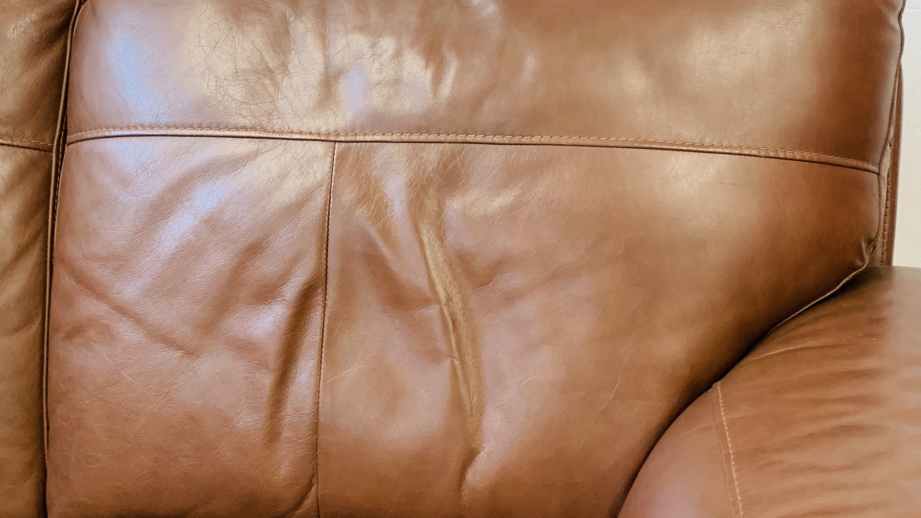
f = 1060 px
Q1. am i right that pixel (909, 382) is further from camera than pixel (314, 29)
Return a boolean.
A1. false

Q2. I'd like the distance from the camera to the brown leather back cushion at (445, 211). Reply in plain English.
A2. The estimated depth of the brown leather back cushion at (445, 211) from the camera is 84.6 cm.

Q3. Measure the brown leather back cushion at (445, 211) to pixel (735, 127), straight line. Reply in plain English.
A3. Pixel (735, 127) lies at a distance from the brown leather back cushion at (445, 211) of about 23.8 cm.

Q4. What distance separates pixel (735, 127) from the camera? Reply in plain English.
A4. The image puts pixel (735, 127) at a depth of 82.2 cm.

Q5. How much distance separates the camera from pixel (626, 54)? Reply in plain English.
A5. In camera coordinates, pixel (626, 54) has a depth of 82.9 cm.

